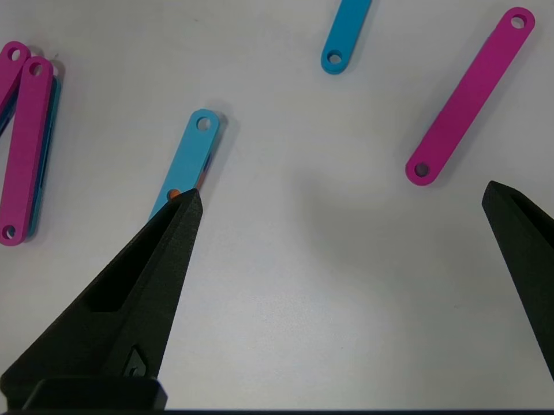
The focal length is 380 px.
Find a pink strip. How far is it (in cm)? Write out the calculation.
Position in the image: (502, 46)
Edge pixels: (456, 87), (483, 104)
Size in the image = √((483 − 456)² + (104 − 87)²) = 32 px
Physical size ≈ 1.9 cm
Distance = focal length × physical size ÷ size in the image = 380 × 1.9 ÷ 32 = 22.6 cm
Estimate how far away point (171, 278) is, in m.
0.098
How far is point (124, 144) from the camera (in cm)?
25.6
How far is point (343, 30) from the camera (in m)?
0.245
